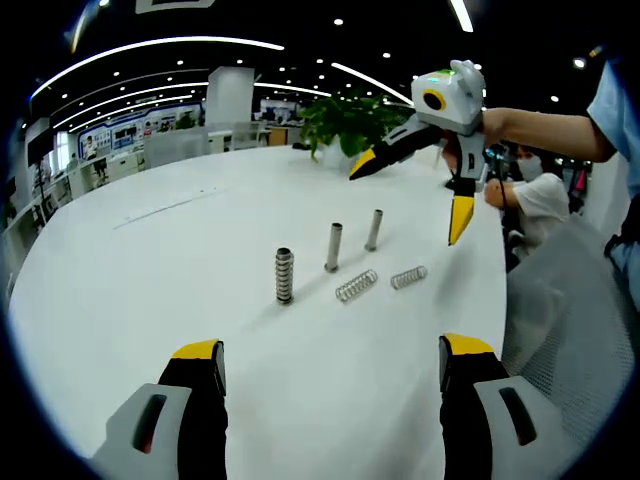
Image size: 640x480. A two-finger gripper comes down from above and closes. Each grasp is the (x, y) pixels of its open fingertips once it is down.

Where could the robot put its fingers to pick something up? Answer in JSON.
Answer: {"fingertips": [[401, 270], [419, 287]]}

